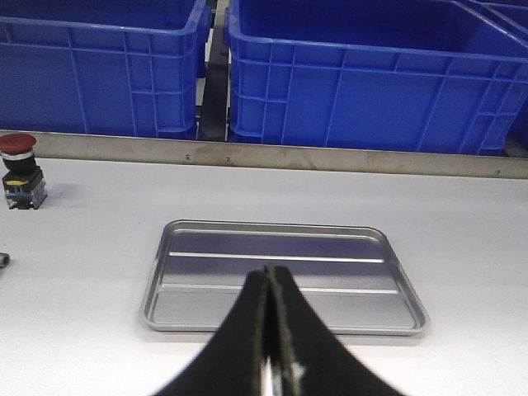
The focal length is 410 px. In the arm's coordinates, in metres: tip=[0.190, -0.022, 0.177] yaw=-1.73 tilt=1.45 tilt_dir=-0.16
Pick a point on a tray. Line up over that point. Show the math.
Tray: pixel (330, 244)
Where the gripper would land: below the picture
Offset right in the picture ≈ 0.075 m
Offset up in the picture ≈ 0.271 m
Picture right, in the arm's axes = (cos(yaw), sin(yaw)) = (cos(-1.73), sin(-1.73)) = (-0.159, -0.987)
Picture up, in the arm's axes = (-sin(yaw), cos(yaw)) = (0.987, -0.159)
Move = offset right × picture right + offset up × picture up = 0.075 × (-0.159, -0.987) + 0.271 × (0.987, -0.159) = (0.256, -0.117) m
Goal = tip + move = (0.190, -0.022) + (0.256, -0.117) = (0.446, -0.139) m
Length of the move = √(0.256² + (-0.117)²) = 0.281 m
Lined up before the move (within 0.02 m)? 0.281 ≥ 0.02, so no
